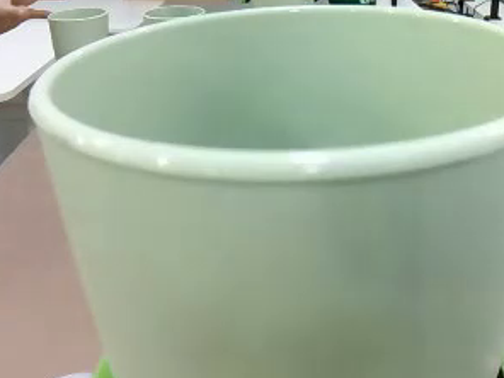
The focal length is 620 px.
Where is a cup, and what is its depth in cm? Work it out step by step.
Location: (75, 28)
Edge pixels: (52, 35), (108, 25)
Apparent size = √((108 - 52)² + (35 - 25)²) = 57 px
Physical size ≈ 8.0 cm
Distance from the camera = focal length × physical size / apparent size = 620 × 8.0 / 57 = 87.0 cm
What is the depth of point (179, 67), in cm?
11.7
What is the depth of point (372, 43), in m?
0.120
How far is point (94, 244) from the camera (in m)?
0.077
